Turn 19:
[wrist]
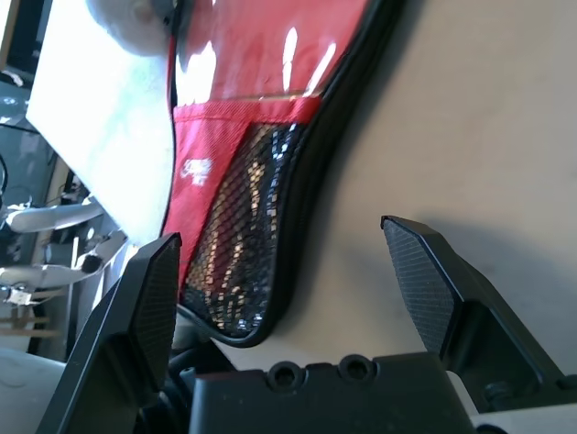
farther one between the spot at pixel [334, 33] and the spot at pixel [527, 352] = The spot at pixel [334, 33].
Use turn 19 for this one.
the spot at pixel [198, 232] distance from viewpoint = 221 mm.
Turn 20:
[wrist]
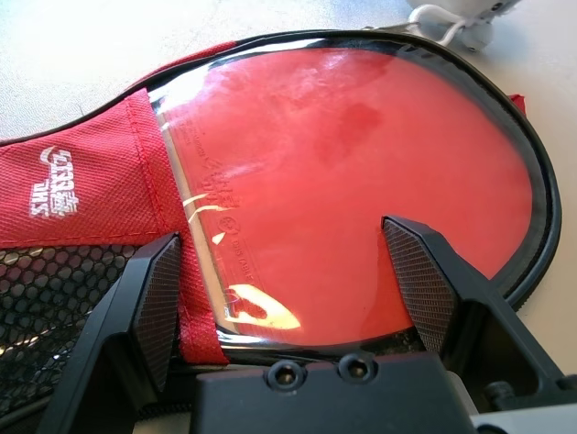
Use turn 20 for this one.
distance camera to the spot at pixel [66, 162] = 141 mm.
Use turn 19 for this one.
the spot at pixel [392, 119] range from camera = 163 mm.
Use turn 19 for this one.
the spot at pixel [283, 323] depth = 197 mm.
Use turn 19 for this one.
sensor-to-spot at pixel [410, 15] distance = 163 mm.
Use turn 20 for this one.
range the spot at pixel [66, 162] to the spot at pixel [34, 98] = 63 mm.
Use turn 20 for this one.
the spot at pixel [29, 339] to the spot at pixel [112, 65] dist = 144 mm.
